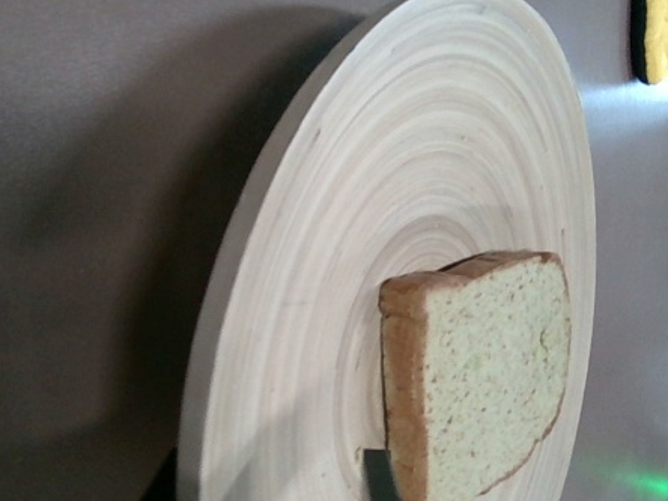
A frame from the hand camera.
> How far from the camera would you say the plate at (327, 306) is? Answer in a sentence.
The camera is 19.1 cm from the plate at (327, 306).
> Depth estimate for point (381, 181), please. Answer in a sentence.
The camera is 20.5 cm from point (381, 181).
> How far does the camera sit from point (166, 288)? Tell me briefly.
Around 16.8 cm.
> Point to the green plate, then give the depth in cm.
There isn't a green plate in this view.
